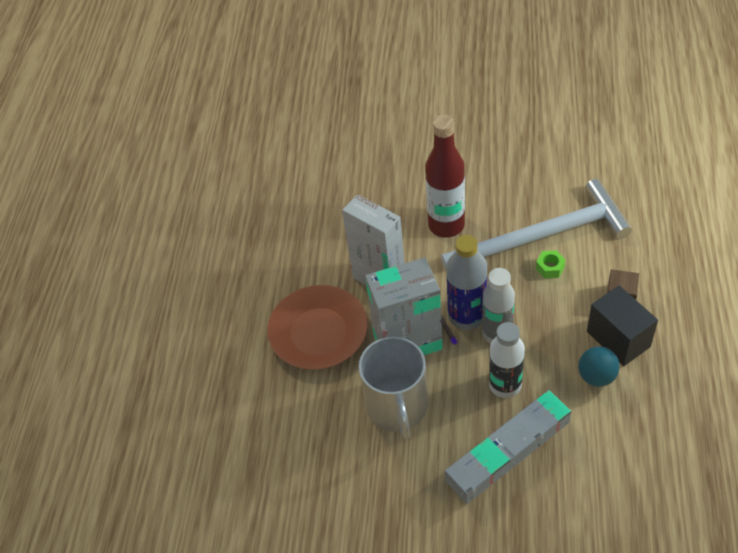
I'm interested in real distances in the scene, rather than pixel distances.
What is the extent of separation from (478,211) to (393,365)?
0.34 metres

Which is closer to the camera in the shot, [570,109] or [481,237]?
[481,237]

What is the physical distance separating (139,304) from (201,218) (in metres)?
0.19

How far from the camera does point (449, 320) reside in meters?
1.49

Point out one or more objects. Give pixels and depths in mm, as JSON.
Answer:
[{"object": "mug", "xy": [394, 374], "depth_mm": 1427}, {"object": "bottle", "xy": [506, 361], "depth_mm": 1322}]

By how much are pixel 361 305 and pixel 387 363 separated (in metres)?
0.13

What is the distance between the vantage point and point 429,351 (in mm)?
1448

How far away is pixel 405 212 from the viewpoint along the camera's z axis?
162.1 cm

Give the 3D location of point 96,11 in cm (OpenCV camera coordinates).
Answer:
(-55.8, -54.2, 200.4)

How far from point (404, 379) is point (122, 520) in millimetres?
439

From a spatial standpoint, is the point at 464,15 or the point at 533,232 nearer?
the point at 533,232

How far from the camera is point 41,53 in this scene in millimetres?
1940

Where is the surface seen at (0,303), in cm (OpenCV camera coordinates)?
(-59.3, 4.4, 157.7)

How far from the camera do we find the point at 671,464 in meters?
1.32

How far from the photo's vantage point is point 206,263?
5.218 ft

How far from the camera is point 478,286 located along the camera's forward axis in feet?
4.57

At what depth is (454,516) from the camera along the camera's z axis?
4.270 feet
